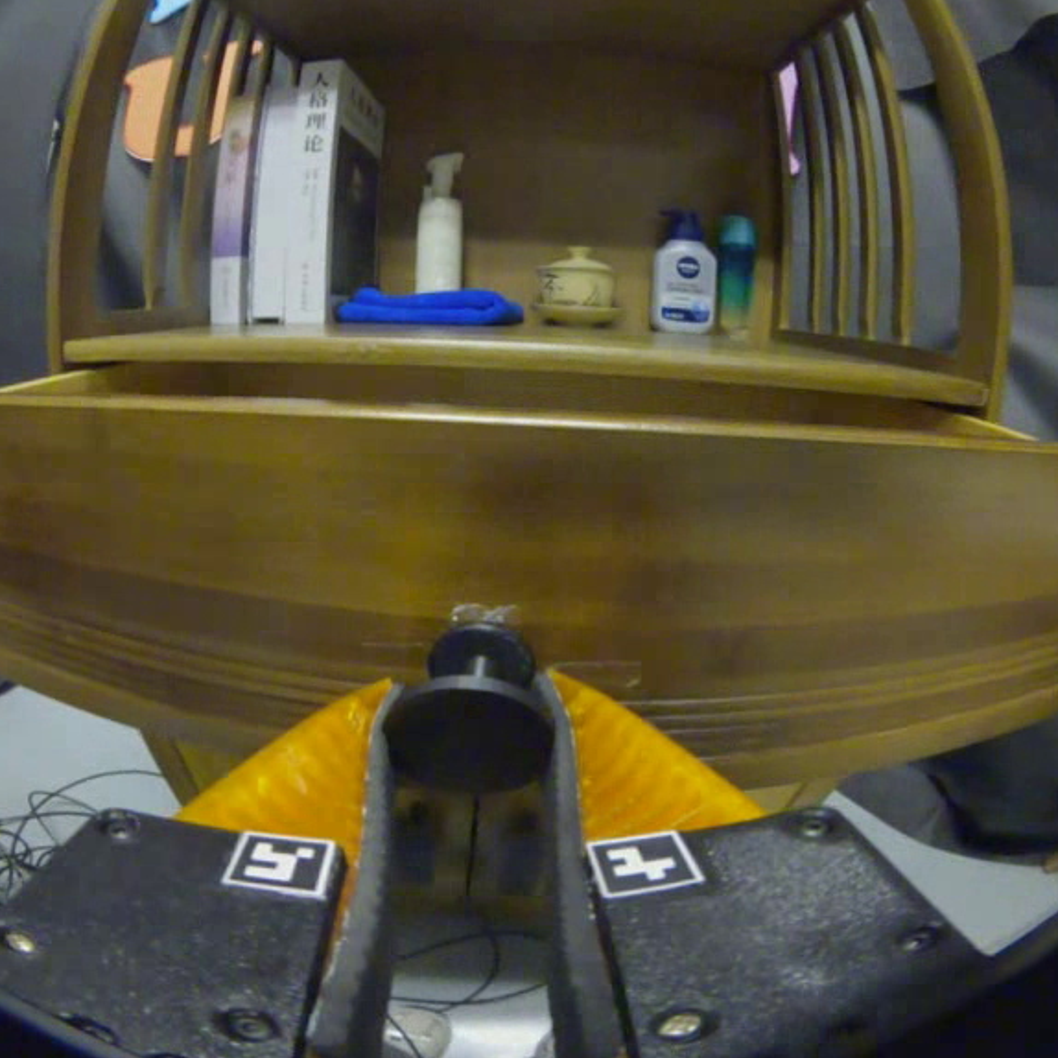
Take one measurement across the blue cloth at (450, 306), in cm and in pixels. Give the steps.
Actual span: about 14.6 cm
Edges: (340, 305), (520, 308)
Span in the image = sqrt((520 - 340)^2 + (308 - 305)^2) = 180 px
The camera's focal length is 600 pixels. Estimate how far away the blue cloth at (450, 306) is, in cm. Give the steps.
Depth = focal length * actual span / span in the image = 600 * 14.6 / 180 = 48.7 cm
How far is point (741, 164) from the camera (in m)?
0.52
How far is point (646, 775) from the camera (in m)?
0.09
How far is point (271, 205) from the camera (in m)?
0.42
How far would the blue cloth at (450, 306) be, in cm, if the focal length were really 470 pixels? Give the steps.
Depth = focal length * actual span / span in the image = 470 * 14.6 / 180 = 38.1 cm
